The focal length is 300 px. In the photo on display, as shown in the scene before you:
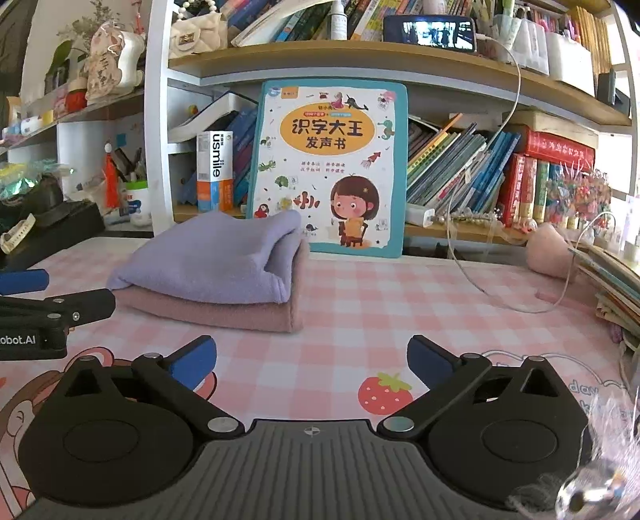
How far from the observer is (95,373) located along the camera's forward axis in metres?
0.064

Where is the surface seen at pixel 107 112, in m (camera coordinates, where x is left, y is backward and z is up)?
(0.549, -0.589, 0.418)

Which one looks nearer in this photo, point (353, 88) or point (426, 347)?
point (426, 347)

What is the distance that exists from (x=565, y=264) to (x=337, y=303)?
357 millimetres

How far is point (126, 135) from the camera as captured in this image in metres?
0.748

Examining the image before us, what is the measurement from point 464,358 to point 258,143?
450mm

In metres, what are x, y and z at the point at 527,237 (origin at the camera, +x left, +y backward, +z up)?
(-0.369, -0.410, 0.051)

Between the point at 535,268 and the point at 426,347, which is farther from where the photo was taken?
the point at 535,268

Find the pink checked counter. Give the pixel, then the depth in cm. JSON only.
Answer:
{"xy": [400, 304], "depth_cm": 30.5}

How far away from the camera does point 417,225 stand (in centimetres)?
44.9

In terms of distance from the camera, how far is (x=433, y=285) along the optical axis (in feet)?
1.135

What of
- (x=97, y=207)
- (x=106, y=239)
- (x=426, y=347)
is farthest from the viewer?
(x=97, y=207)

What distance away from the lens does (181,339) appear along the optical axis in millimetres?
241

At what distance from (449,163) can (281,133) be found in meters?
0.292

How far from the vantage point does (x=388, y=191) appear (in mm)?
425

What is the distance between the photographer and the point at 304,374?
210mm

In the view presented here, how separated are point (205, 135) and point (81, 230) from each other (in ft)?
1.169

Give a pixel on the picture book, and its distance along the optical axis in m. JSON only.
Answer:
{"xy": [328, 168], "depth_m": 0.437}

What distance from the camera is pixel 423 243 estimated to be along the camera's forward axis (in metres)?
0.460
